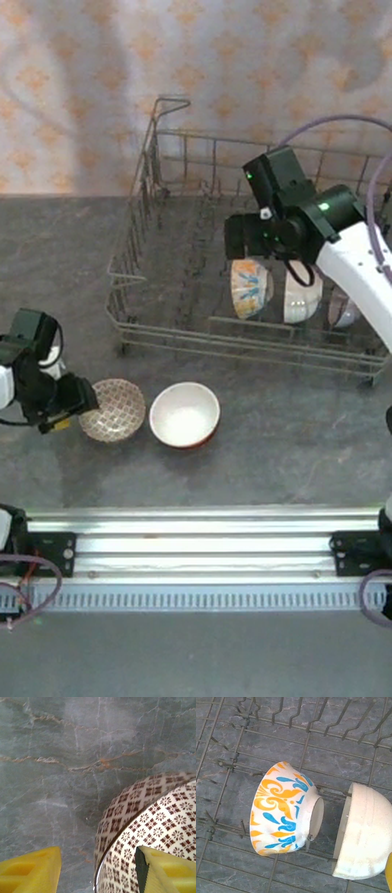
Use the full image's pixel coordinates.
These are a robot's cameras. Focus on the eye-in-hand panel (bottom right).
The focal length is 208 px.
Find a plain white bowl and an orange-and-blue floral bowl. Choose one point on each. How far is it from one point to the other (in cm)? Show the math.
Plain white bowl: pixel (369, 835), depth ≈ 19.9 cm
Orange-and-blue floral bowl: pixel (276, 808), depth ≈ 21.7 cm
Offset in the image plane ≈ 9.3 cm
Depth offset = 21.7 - 19.9 = 1.8 cm
Straight-line distance = √(offset in the image plane² + depth offset²) = √(9.3² + 1.8²) = 9.5 cm
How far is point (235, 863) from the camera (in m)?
0.336
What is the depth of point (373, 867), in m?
0.206
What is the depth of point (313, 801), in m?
0.231
